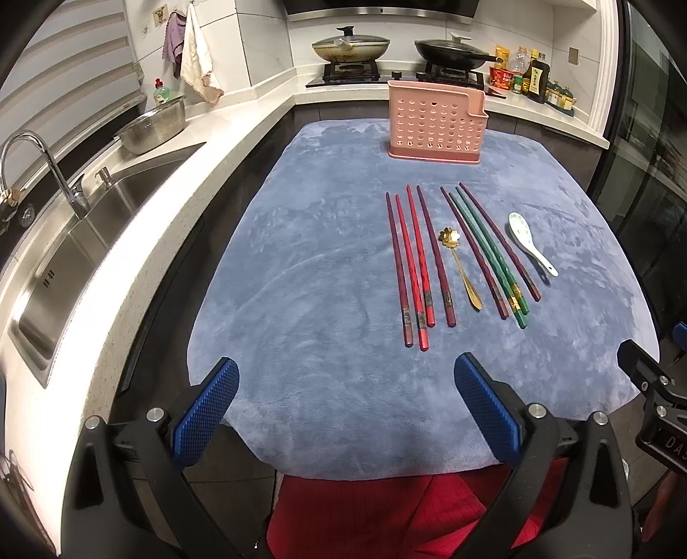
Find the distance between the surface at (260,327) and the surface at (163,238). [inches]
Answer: Straight line: 7.1 in.
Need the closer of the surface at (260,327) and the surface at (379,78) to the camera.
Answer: The surface at (260,327) is closest.
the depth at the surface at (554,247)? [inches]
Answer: 11.9 in or so.
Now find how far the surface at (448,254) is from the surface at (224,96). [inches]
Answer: I'd say 36.1 in.
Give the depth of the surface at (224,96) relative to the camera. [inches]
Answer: 27.7 in.
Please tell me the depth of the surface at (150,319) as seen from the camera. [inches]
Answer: It's 10.3 in away.
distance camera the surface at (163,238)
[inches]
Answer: That's 11.2 in.
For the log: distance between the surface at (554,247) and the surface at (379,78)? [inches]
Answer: Roughly 35.8 in.
